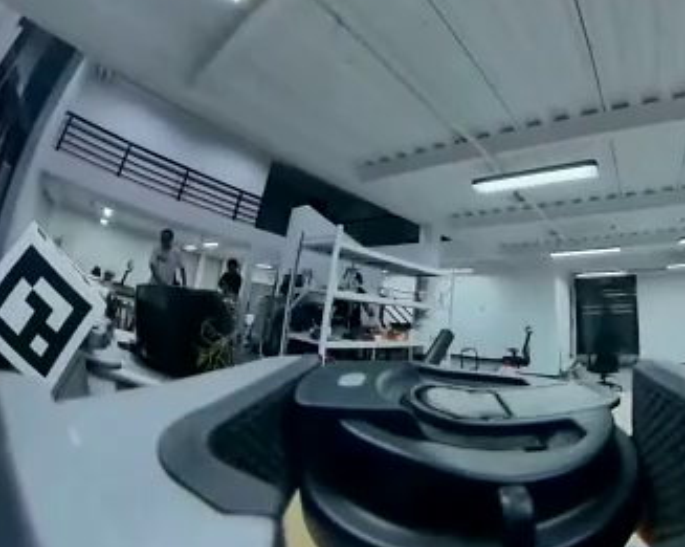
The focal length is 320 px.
Tell me whether the spot at 409,59 is closer to the camera than the spot at 558,45. Yes or no? -> No
Tell me whether the spot at 378,84 is closer to the camera than the spot at 434,126. Yes or no? -> Yes
Tell me whether the spot at 373,45 is closer to the camera than the spot at 581,208. Yes or no? -> Yes
Say how far the spot at 558,45 is from the spot at 378,84. -> 1.22 meters
does the camera sit more than 0.6 meters from the spot at 369,13
Yes or no? -> Yes
